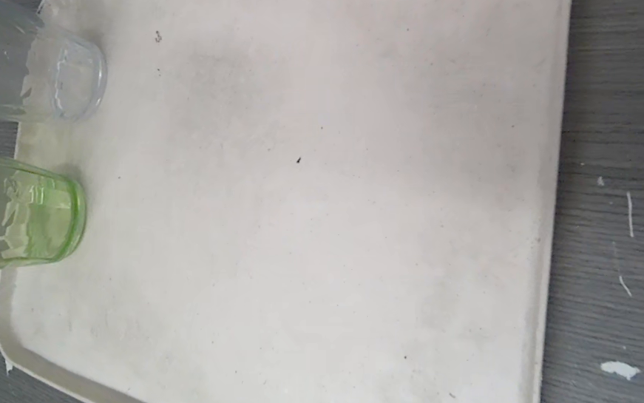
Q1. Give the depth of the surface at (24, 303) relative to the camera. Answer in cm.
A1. 38.7 centimetres

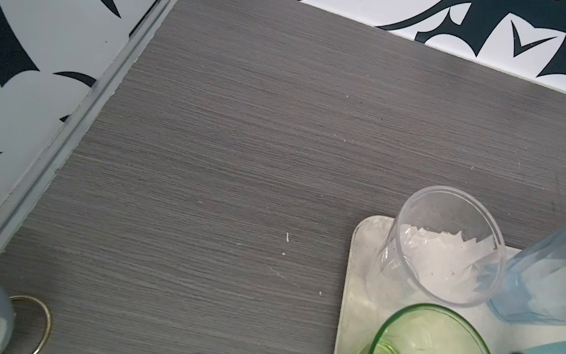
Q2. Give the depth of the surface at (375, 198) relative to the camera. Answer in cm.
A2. 35.5 centimetres

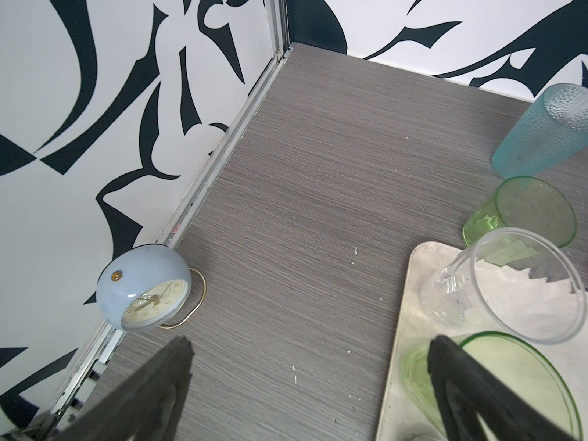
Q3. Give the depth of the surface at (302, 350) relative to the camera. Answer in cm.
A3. 30.6 centimetres

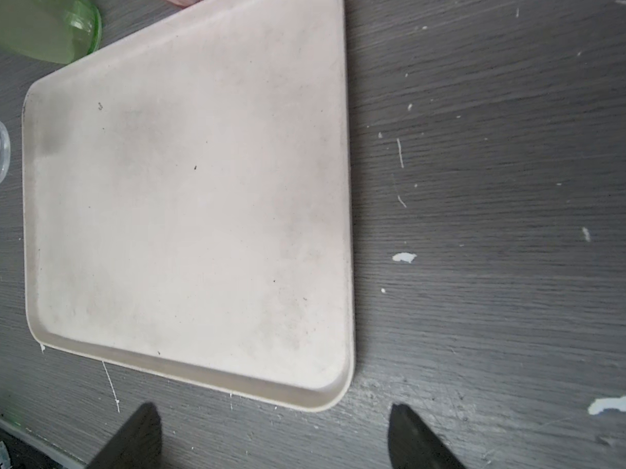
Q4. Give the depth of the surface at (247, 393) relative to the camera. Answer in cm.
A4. 24.1 centimetres

